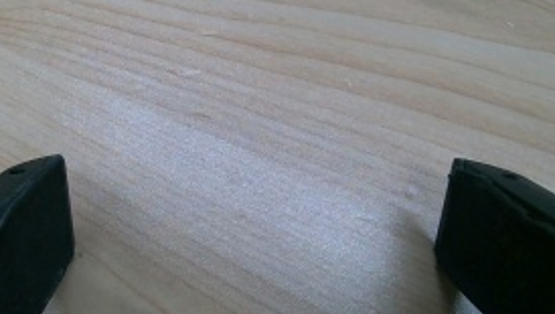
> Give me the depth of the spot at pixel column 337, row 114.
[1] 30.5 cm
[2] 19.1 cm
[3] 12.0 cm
3
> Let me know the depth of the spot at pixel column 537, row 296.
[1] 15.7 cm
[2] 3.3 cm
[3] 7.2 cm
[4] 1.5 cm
3
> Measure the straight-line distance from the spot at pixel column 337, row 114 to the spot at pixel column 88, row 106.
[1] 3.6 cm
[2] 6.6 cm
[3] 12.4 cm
2
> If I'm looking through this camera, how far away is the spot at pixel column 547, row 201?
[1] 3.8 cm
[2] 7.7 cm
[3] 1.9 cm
2
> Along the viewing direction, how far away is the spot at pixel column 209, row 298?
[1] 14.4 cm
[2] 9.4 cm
2
